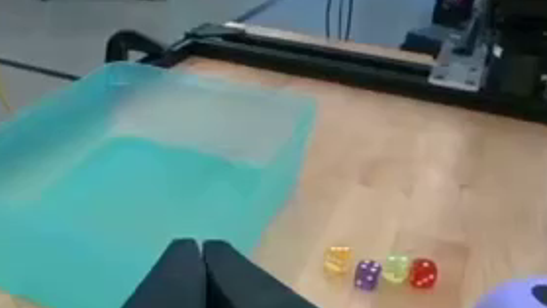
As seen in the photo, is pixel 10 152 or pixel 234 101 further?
pixel 234 101

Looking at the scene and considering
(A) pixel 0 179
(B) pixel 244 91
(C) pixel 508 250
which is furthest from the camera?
(B) pixel 244 91

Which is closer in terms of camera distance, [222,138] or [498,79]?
[222,138]

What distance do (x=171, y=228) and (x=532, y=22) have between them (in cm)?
45.4

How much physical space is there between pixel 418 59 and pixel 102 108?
435mm

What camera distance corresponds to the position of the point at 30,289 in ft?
1.15

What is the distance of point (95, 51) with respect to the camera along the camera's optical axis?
3.43m

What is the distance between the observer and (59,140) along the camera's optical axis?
504mm

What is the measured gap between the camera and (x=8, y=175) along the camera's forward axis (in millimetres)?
439

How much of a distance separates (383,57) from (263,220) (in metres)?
0.42

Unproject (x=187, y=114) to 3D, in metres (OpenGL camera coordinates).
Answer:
(-0.078, 0.035, -0.564)

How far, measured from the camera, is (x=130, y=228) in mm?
436

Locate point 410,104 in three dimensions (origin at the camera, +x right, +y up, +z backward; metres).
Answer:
(0.140, 0.052, -0.718)

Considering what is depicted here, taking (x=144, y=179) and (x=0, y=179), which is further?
(x=144, y=179)

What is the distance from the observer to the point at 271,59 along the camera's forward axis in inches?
30.69

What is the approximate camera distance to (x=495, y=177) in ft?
1.91

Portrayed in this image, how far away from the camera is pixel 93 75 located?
0.54m

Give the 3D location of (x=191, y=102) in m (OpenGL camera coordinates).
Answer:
(-0.074, 0.045, -0.561)

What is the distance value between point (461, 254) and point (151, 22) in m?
3.76

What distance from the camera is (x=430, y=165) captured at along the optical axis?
1.928 ft

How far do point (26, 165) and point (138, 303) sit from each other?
420 millimetres

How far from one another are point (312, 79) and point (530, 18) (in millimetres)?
224

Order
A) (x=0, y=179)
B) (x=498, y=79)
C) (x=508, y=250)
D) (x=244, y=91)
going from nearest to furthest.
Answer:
(x=0, y=179) → (x=508, y=250) → (x=244, y=91) → (x=498, y=79)
